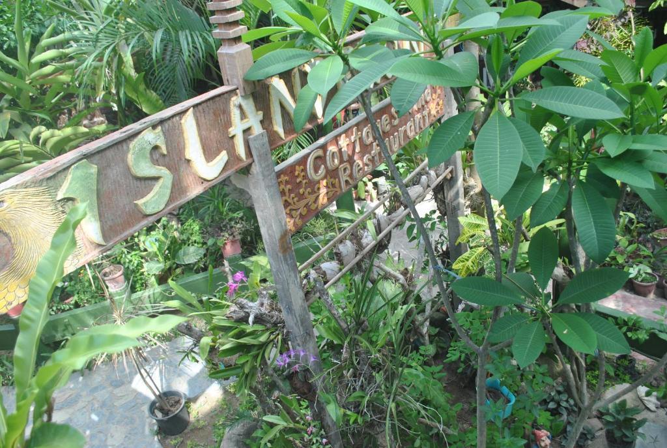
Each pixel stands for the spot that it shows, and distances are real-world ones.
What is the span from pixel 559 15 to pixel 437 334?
2406 millimetres

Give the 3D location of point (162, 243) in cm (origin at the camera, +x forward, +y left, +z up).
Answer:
(499, 160, -18)

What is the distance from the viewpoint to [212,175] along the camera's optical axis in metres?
1.75

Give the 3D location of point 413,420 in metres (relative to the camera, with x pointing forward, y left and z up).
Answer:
(2.53, -0.38, -0.93)

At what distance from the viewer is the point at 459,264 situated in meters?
3.39

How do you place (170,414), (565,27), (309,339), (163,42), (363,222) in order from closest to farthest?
(565,27)
(309,339)
(363,222)
(170,414)
(163,42)

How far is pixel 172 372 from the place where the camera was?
13.5 feet

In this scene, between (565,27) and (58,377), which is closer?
(58,377)

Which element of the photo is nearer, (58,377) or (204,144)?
(58,377)

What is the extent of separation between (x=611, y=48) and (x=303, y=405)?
191 centimetres

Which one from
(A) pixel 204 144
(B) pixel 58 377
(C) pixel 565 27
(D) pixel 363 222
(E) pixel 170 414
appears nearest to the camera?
(B) pixel 58 377

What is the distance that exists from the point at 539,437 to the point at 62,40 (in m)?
4.75

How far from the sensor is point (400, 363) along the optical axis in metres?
2.61

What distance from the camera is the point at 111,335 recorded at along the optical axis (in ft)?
3.31

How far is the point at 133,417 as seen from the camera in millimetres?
3797

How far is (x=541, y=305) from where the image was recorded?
172 cm

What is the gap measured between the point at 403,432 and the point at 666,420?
1.51 m

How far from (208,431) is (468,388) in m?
1.74

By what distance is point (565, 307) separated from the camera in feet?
9.21

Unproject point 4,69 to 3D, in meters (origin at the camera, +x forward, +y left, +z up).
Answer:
(5.39, 3.33, 1.56)

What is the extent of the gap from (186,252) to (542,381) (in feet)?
11.1

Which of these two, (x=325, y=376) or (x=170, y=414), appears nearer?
(x=325, y=376)

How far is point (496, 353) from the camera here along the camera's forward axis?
9.34 ft
